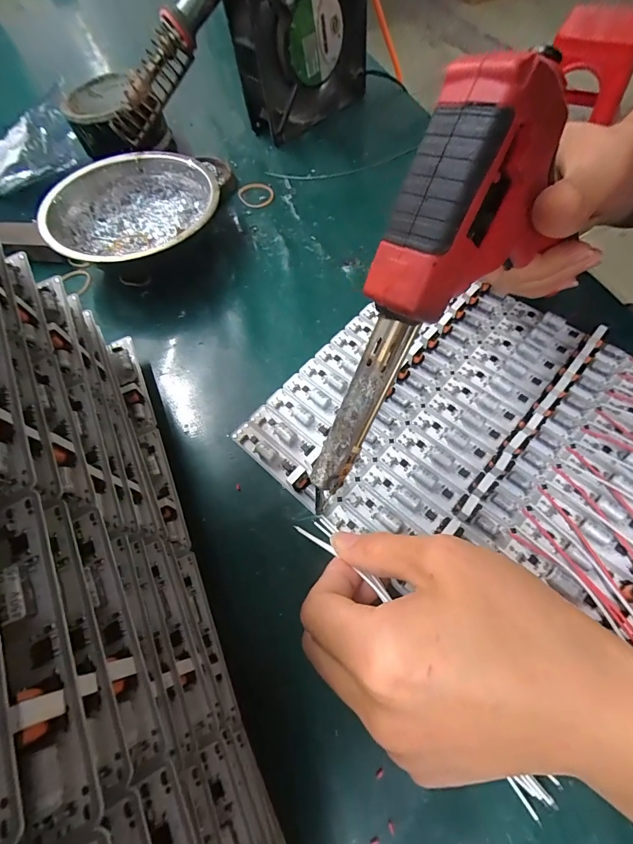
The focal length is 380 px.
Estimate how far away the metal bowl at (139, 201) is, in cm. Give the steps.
Edge pixels: (37, 228), (220, 188)
Real size ≈ 14.7 cm
Size in pixels = √((220 - 37)² + (228 - 188)²) = 187 px
Depth = focal length · real size / size in pixels = 380 · 14.7 / 187 = 29.9 cm
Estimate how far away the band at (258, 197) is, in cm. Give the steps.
Edge pixels: (237, 195), (274, 195)
Real size ≈ 3.3 cm
Size in pixels = 274 - 237 = 37 px
Depth = focal length · real size / size in pixels = 380 · 3.3 / 37 = 33.9 cm
